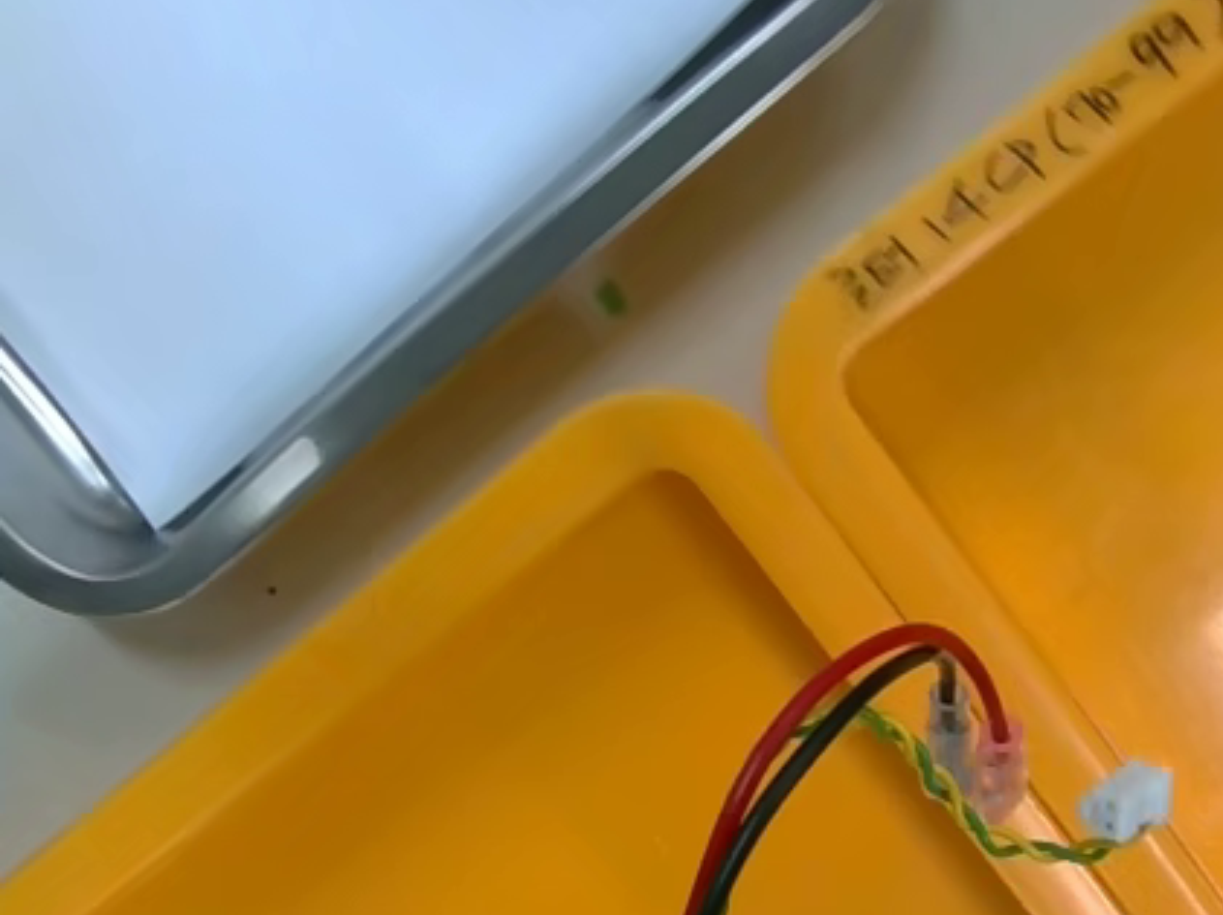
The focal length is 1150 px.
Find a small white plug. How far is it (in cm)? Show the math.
Position in the image: (1134, 797)
Opposite edges: (1113, 777), (1148, 826)
Apparent size = sqrt((1148 - 1113)**2 + (826 - 777)**2) = 60 px
Physical size ~ 1.2 cm
Depth = focal length * physical size / apparent size = 1150 * 1.2 / 60 = 23.0 cm
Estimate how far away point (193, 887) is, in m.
0.305
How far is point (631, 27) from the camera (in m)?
0.249
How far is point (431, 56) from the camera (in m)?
0.253
